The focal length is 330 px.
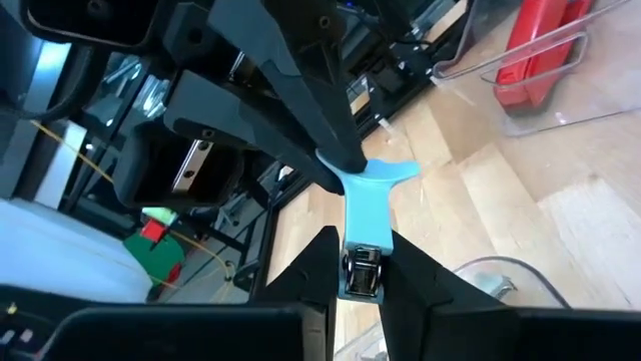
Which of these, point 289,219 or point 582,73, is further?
point 289,219

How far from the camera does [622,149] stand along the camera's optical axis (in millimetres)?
249

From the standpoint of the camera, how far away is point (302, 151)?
12.9 cm

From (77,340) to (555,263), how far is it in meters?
0.29

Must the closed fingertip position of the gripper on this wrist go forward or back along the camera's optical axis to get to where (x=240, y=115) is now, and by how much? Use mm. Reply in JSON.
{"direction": "forward", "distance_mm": 27}

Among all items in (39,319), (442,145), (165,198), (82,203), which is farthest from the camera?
(82,203)

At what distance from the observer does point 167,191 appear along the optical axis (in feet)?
0.56

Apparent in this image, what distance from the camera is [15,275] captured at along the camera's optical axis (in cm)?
367.2

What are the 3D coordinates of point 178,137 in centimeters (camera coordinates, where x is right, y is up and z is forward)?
(-7.3, 2.3, 16.2)

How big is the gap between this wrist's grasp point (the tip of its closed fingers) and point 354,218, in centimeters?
1.5

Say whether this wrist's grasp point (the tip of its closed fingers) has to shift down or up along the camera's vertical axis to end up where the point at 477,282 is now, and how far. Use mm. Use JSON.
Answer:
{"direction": "down", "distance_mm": 65}

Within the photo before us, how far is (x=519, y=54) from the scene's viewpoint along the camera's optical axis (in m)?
0.24

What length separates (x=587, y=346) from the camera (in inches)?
1.39

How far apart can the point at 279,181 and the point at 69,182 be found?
14.794ft

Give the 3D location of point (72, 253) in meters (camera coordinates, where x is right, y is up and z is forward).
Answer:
(-3.202, -0.884, 4.096)

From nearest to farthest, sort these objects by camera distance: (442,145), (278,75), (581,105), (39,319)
(278,75) → (581,105) → (442,145) → (39,319)

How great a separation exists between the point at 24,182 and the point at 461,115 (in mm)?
5253

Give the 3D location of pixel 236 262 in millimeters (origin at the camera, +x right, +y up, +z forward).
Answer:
(-849, -767, 3177)

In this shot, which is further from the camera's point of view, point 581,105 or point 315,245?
point 581,105

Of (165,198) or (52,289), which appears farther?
(52,289)

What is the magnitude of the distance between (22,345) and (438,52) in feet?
11.52

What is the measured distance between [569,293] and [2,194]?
5354 millimetres

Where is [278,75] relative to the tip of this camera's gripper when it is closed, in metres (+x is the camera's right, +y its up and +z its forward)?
(-0.026, 0.059, 0.009)

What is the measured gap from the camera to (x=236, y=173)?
7.59 inches

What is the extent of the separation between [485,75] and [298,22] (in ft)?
0.76

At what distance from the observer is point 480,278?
274 mm

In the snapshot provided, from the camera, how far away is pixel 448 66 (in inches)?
13.04
